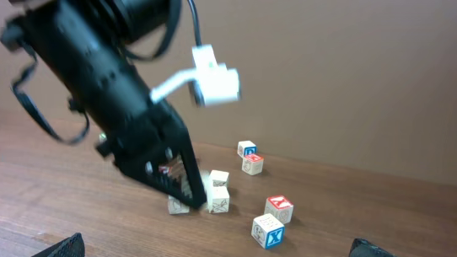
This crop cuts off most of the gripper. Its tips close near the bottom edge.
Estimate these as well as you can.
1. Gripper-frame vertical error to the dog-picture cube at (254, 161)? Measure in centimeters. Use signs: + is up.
-16.5
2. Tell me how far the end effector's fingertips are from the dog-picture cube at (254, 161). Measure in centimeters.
43.7
